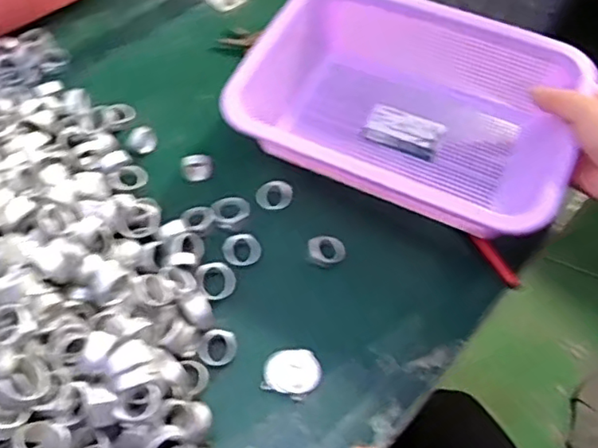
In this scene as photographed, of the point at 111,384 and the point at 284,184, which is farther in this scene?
the point at 284,184

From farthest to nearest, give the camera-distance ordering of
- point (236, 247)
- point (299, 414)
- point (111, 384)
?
1. point (236, 247)
2. point (299, 414)
3. point (111, 384)

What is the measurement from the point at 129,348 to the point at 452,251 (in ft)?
0.870

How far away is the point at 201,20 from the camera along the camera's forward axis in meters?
0.624

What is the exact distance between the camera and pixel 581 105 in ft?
1.423

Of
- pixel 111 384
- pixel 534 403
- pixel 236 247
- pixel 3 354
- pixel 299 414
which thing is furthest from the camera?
pixel 534 403

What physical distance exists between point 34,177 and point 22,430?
19.4 centimetres

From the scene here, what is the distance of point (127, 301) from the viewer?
16.62 inches

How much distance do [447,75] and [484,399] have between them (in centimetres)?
88.4

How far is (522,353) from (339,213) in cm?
88.1

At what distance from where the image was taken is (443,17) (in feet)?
1.693

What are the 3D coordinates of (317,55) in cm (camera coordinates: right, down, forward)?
(1.7, -15.8, 55.0)

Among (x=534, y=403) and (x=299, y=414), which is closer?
(x=299, y=414)

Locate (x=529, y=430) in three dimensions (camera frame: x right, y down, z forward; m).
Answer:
(0.447, 0.399, 1.189)

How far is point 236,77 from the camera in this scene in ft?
1.575

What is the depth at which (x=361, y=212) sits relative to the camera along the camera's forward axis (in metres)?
0.508

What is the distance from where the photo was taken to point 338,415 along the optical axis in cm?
42.2

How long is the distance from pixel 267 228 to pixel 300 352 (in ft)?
0.337

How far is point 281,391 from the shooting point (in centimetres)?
42.7

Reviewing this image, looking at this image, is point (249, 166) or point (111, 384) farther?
point (249, 166)

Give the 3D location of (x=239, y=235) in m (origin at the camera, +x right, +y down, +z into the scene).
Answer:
(-0.047, 0.008, 0.477)

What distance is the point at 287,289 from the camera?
0.464 metres

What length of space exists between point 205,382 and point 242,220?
13.2cm
